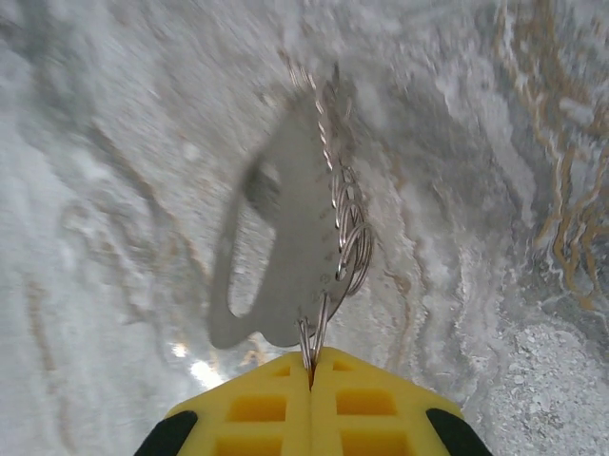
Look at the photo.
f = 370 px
distance from camera to the point at (287, 54)? Measure in millimeters.
approx. 221 mm

How far do you reckon the point at (149, 257) is from the point at (404, 365)? Measure in millimeters.
approx. 163 mm

I want to know how far the point at (404, 365) is from the camera. Measure in millimeters.
approx. 182 mm

I want to know how far the point at (508, 329) is from the point at (287, 54). Measure in millimeters.
approx. 190 mm

What is the depth value of the point at (149, 257)? Measure in millimeters.
approx. 234 mm

How much deeper does the point at (351, 152) sit in the image than the point at (538, 178)? Measure in millimeters.
approx. 29 mm

Say which is nearer to the lens: the point at (249, 210) or the point at (508, 329).
the point at (508, 329)

